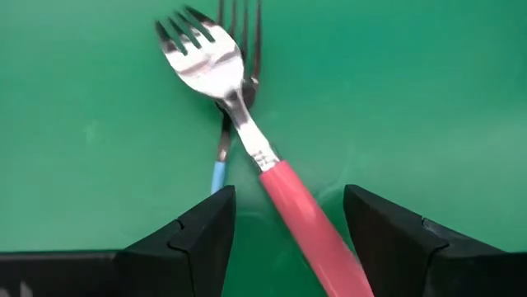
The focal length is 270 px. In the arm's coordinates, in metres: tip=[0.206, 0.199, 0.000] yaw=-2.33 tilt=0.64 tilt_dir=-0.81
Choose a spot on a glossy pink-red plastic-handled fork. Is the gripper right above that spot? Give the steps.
Glossy pink-red plastic-handled fork: pixel (256, 153)
Where the gripper would land: (290, 197)
Gap right in the image ≈ -0.014 m
Gap up in the image ≈ 0.017 m
Image right, in the arm's axes = (cos(yaw), sin(yaw)) = (cos(-2.33), sin(-2.33)) = (-0.688, -0.725)
Image up, in the arm's axes = (-sin(yaw), cos(yaw)) = (0.725, -0.688)
Move = gap right · image right + gap up · image up = -0.014 · (-0.688, -0.725) + 0.017 · (0.725, -0.688) = (0.022, -0.002) m
Goal = tip + move = (0.206, 0.199) + (0.022, -0.002) = (0.228, 0.197) m
Length of the move = √(0.022² + (-0.002)²) = 0.022 m
Lined up (within 0.02 m)? 0.022 ≥ 0.02, so no
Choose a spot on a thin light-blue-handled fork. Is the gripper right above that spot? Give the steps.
Thin light-blue-handled fork: pixel (224, 148)
Where the gripper would land: (290, 197)
Gap right in the image ≈ -0.028 m
Gap up in the image ≈ 0.021 m
Image right, in the arm's axes = (cos(yaw), sin(yaw)) = (cos(-2.33), sin(-2.33)) = (-0.688, -0.725)
Image up, in the arm's axes = (-sin(yaw), cos(yaw)) = (0.725, -0.688)
Move = gap right · image right + gap up · image up = -0.028 · (-0.688, -0.725) + 0.021 · (0.725, -0.688) = (0.034, 0.006) m
Goal = tip + move = (0.206, 0.199) + (0.034, 0.006) = (0.240, 0.205) m
Length of the move = √(0.034² + 0.006²) = 0.035 m
Lined up (within 0.02 m)? 0.035 ≥ 0.02, so no
